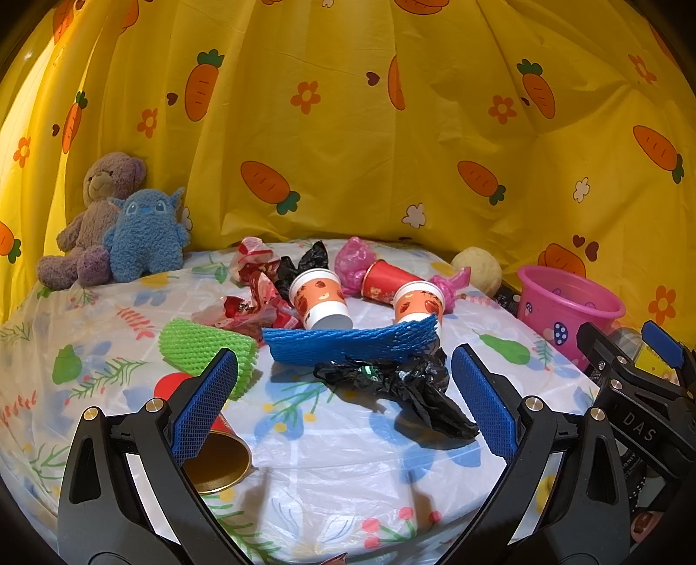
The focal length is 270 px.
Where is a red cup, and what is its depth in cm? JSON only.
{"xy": [385, 280], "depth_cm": 40.0}
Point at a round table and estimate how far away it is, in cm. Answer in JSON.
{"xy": [339, 470], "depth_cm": 16.5}
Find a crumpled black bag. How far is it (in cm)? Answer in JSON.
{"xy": [405, 383], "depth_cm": 21.7}
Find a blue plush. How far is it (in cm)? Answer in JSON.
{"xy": [146, 235], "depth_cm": 40.8}
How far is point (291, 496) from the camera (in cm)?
13.9
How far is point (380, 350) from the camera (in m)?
0.25
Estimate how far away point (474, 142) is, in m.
0.58
